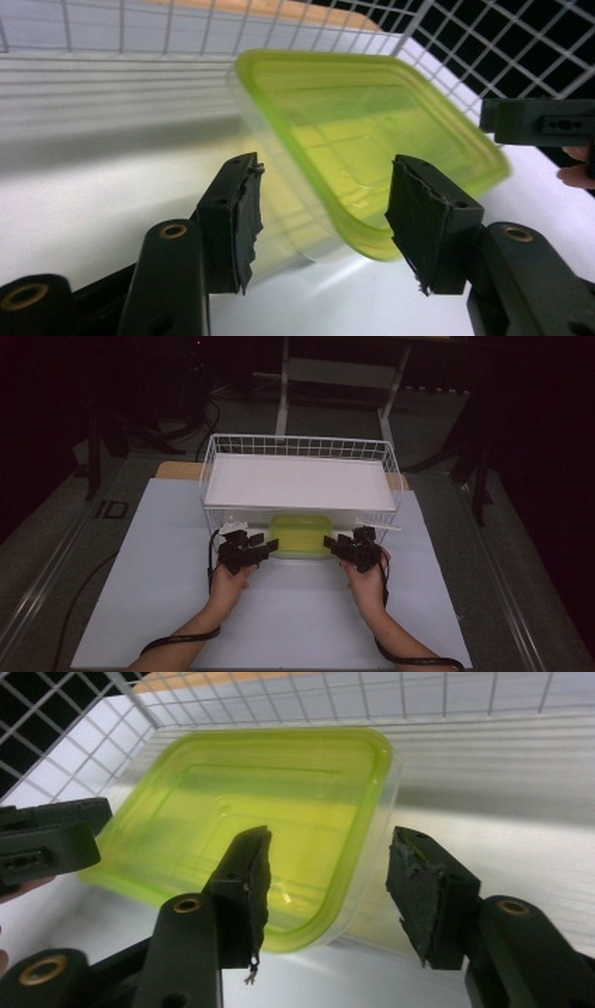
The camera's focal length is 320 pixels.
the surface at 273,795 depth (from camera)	21 cm
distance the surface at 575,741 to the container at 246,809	19 cm
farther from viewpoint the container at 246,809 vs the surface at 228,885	The container at 246,809
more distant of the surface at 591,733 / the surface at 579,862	The surface at 591,733
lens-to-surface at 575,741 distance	16 cm
